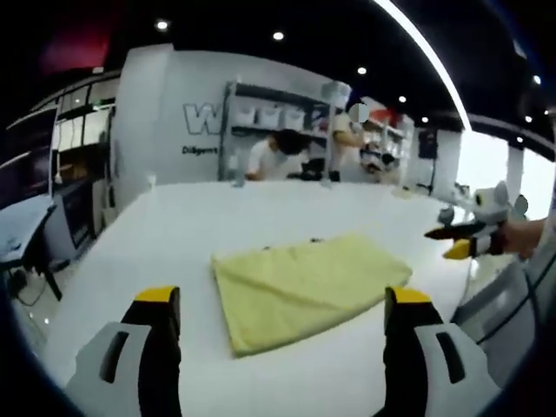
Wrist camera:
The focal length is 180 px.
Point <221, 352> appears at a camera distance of 0.086 m.
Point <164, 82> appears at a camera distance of 0.532 m.
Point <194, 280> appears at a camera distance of 0.126 m.
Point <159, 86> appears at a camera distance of 0.522 m.
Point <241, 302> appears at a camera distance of 0.116 m.
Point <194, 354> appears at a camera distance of 0.079 m.
